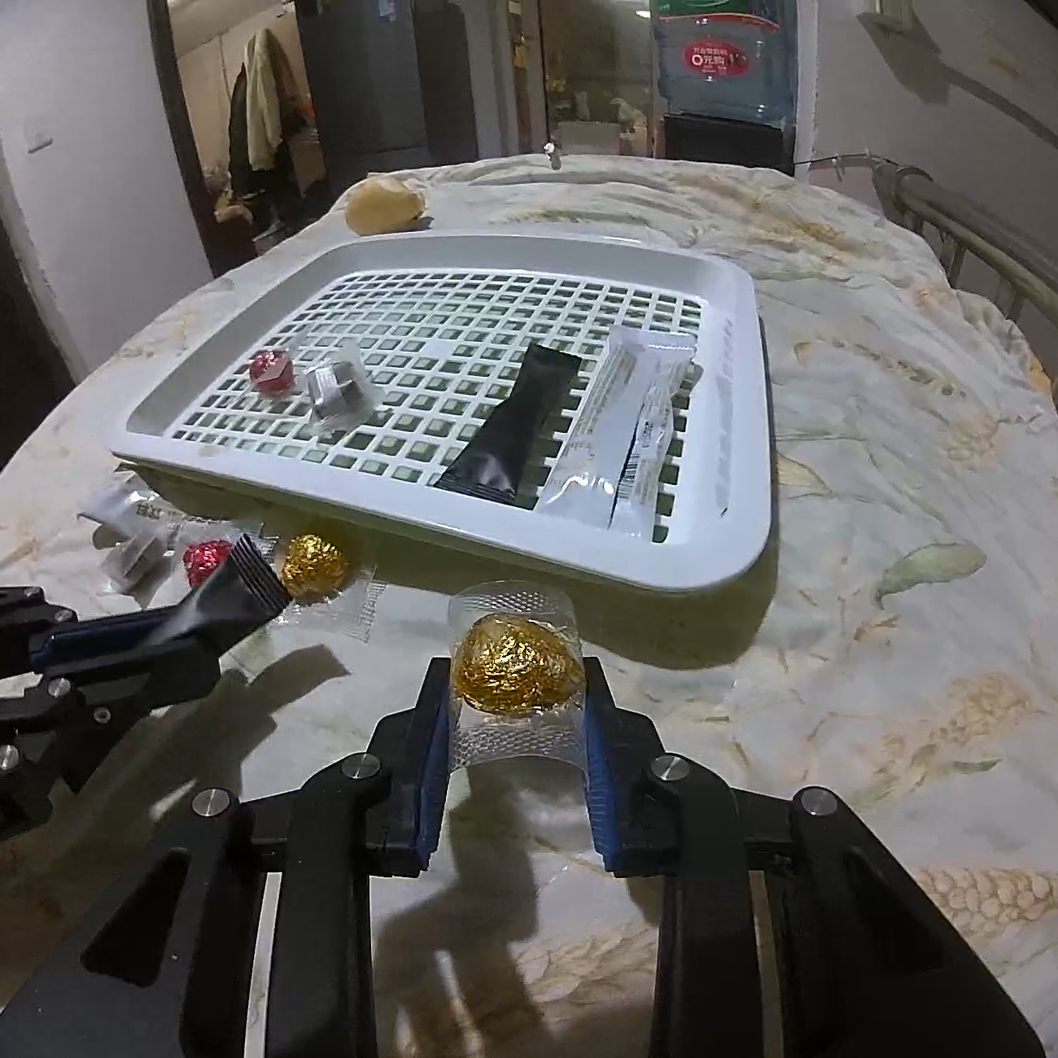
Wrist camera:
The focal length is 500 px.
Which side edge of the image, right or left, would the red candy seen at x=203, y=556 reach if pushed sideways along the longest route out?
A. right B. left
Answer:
A
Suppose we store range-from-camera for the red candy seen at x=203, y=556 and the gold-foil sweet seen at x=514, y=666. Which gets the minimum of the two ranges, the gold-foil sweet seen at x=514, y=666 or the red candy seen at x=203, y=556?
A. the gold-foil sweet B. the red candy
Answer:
A
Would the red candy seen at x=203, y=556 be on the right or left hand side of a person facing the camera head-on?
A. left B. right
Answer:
B
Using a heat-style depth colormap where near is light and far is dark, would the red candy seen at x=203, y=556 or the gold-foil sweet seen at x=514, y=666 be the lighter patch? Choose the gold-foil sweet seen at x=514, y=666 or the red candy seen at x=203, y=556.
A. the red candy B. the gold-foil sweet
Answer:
B
